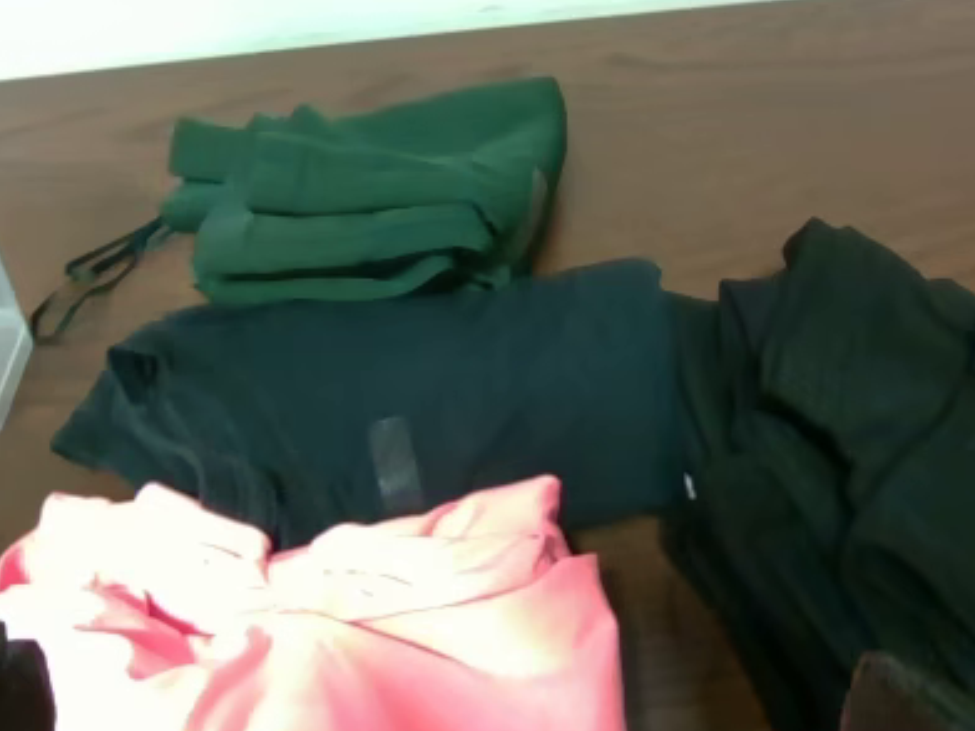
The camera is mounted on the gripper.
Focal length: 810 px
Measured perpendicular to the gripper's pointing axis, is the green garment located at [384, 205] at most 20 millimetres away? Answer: No.
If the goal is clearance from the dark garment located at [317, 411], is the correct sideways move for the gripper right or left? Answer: Right.
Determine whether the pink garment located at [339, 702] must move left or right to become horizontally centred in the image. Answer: Right.
